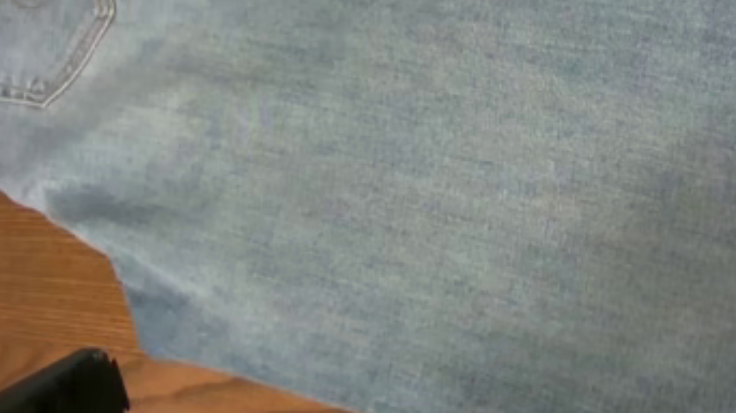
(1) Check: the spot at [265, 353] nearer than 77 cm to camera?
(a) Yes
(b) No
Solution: (a) Yes
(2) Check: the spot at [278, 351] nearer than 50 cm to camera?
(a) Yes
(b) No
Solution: (a) Yes
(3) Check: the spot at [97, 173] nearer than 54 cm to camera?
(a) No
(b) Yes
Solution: (b) Yes
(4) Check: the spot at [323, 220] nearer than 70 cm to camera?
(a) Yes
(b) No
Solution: (a) Yes
